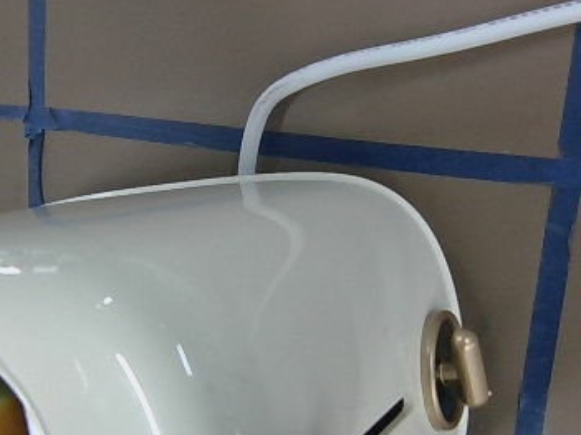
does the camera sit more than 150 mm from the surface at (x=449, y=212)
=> yes
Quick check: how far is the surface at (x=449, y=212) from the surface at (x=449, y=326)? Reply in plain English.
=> The distance is about 53 mm.
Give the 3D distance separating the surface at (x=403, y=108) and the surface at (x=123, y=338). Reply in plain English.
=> Roughly 165 mm.
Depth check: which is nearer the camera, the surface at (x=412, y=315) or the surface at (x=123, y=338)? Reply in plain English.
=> The surface at (x=123, y=338) is the nearer one.
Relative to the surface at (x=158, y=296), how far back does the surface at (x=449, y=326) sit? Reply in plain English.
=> I'd say 84 mm.
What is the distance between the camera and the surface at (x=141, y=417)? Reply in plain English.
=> Estimated at 153 mm.
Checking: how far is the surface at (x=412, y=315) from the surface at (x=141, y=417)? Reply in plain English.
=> It comes to 107 mm.
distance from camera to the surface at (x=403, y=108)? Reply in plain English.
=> 287 mm.
